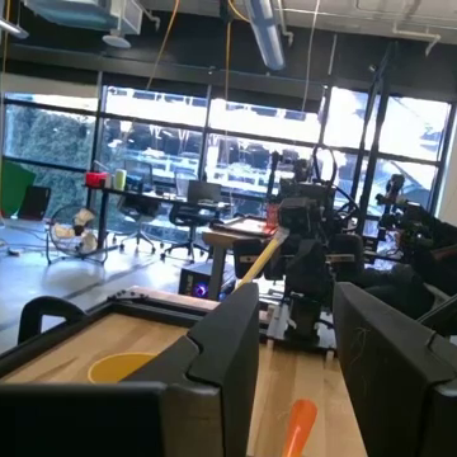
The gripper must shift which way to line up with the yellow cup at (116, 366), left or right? left
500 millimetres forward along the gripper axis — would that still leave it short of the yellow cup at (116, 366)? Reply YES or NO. NO
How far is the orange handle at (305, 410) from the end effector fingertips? ~0.257 metres
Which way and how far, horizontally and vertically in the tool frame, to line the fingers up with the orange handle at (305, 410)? right: 0.025 metres and down: 0.194 metres
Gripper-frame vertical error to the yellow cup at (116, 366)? down: 0.196 metres
